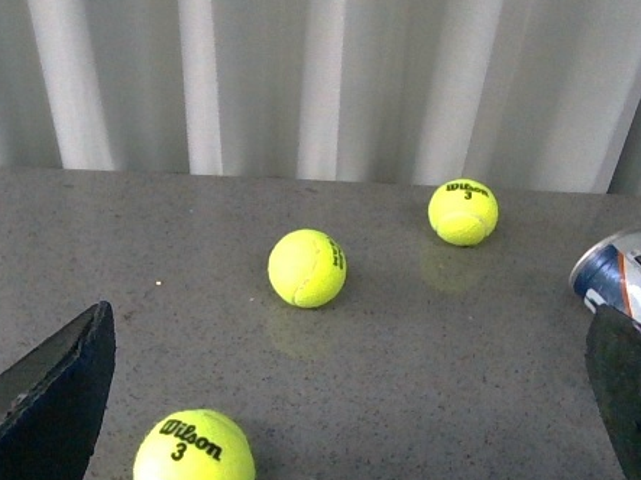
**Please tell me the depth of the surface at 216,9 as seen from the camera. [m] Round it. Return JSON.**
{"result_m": 0.57}

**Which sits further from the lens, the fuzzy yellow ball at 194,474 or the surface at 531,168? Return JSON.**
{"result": "surface at 531,168"}

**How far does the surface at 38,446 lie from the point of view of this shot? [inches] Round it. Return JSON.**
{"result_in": 3}

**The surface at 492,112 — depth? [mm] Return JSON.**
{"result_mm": 664}

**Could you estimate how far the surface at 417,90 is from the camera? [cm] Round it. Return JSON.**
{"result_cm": 66}

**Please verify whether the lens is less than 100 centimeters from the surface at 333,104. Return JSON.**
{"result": true}

